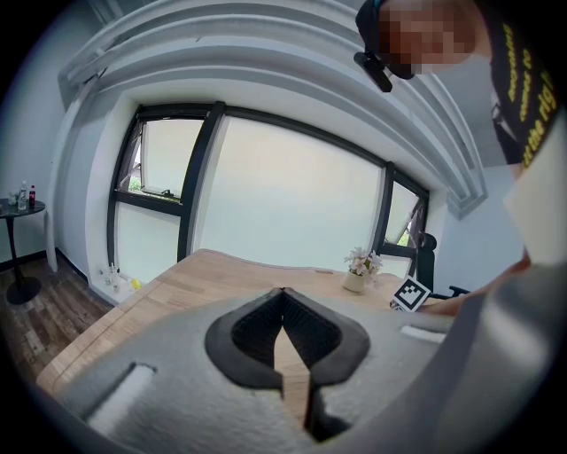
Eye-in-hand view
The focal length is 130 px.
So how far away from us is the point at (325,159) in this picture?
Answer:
The depth is 105.9 centimeters.
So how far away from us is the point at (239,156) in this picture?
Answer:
The depth is 95.0 centimeters.
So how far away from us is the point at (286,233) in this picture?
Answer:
The depth is 107.0 centimeters.
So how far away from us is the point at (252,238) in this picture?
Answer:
The depth is 103.1 centimeters.
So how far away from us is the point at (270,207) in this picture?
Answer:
The depth is 102.9 centimeters.
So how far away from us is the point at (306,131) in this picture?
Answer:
The depth is 97.1 centimeters.
